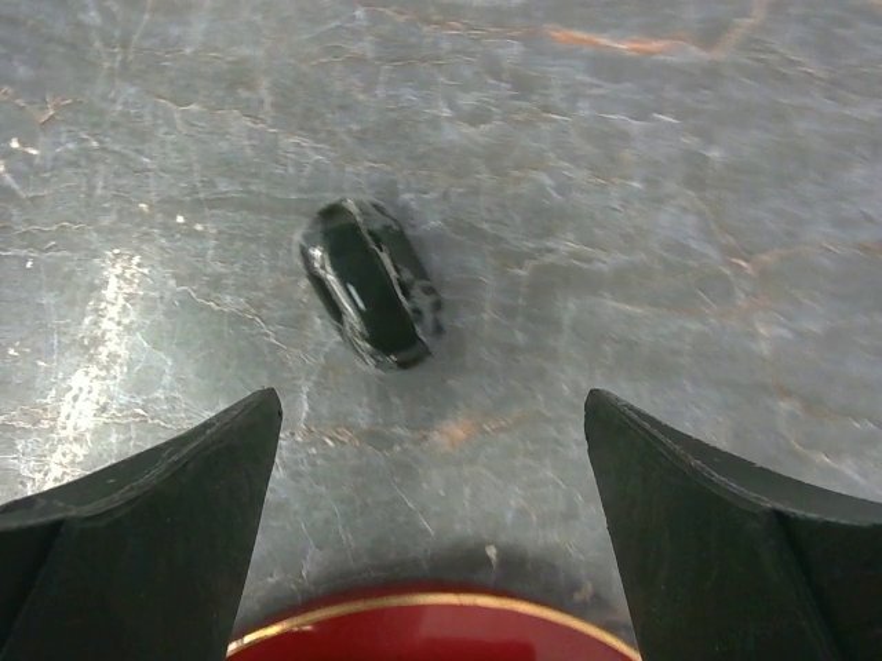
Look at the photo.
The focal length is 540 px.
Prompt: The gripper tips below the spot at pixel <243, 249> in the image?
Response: yes

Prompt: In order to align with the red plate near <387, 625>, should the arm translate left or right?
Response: left

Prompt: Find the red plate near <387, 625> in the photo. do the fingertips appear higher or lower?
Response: higher

